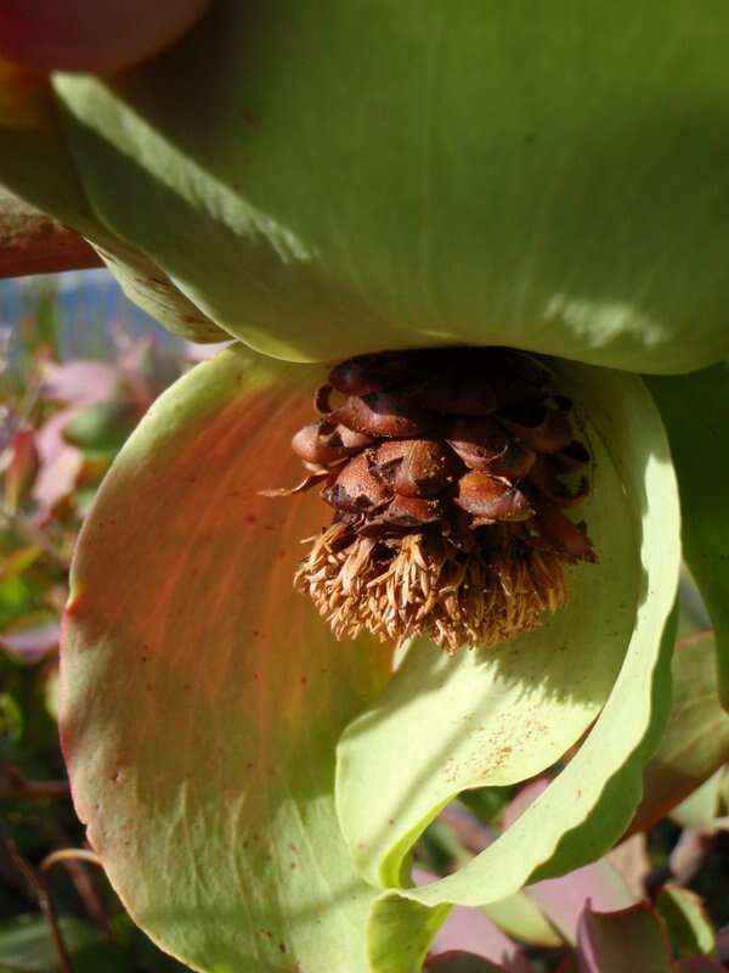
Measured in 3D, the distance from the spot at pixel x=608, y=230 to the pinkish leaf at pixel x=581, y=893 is 0.16 m.
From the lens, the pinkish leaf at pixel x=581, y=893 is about 0.37 m away.
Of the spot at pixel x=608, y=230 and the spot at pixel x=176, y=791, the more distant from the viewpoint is the spot at pixel x=176, y=791.
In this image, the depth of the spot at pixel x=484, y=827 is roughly 0.46 m.
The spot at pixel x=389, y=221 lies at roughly 0.26 m from the camera.
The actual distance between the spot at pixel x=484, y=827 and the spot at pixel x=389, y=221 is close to 0.24 m.
